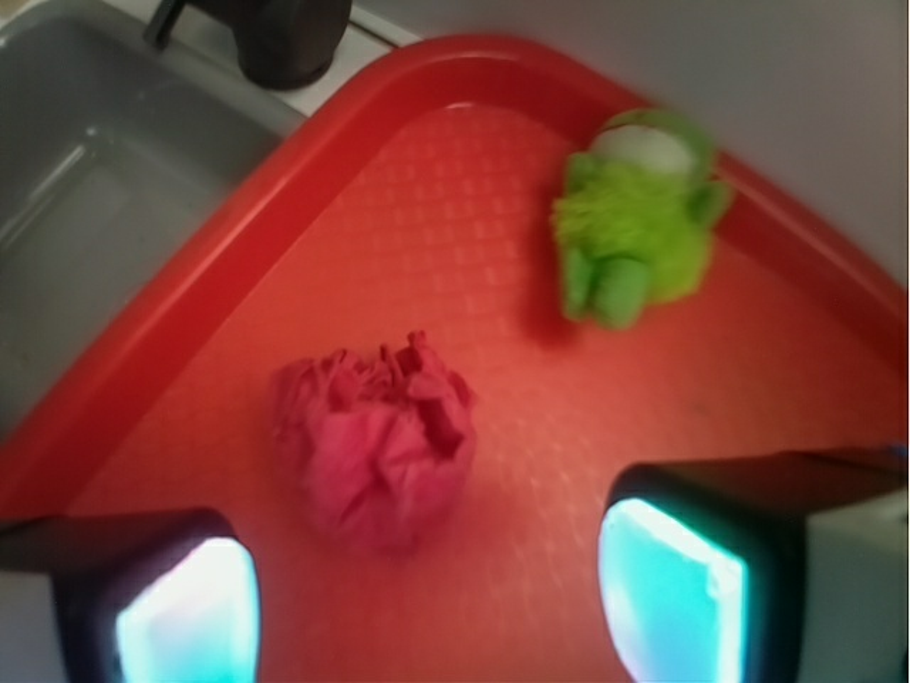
**Question:** Making a two-panel strip of the ball and the green plush toy arranged as they are in the photo, which panel goes on the left, the green plush toy or the ball?
**Answer:** the ball

**Question:** Tearing strips off a print of this image starting at its bottom, which of the ball or the green plush toy is torn away first?
**Answer:** the ball

**Question:** In a NumPy image array indexed as img[row, col] with row 0 at the top, is the row index of the ball smaller than that of the green plush toy?
**Answer:** no

**Question:** If I exchange the positions of the ball and the green plush toy, which way does the ball travel in this photo, left or right?
**Answer:** right

